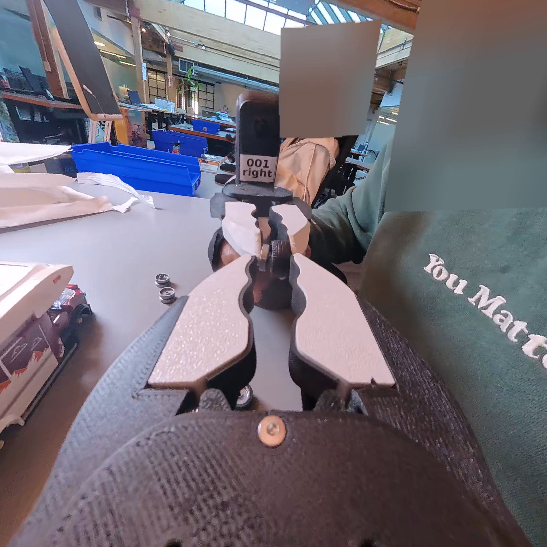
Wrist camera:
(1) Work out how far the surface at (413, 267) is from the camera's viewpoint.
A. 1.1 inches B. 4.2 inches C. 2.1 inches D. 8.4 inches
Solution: D
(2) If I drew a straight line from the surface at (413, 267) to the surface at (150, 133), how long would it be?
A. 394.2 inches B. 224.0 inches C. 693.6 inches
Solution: B
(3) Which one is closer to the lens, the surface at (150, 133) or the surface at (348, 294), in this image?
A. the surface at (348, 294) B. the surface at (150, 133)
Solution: A
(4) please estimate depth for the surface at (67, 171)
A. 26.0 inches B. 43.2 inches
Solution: A
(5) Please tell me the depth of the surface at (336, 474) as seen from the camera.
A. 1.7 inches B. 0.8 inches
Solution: A
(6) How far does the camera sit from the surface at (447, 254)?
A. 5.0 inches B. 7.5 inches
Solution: B
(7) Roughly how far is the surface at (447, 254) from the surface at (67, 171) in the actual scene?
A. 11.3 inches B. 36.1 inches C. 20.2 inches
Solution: B
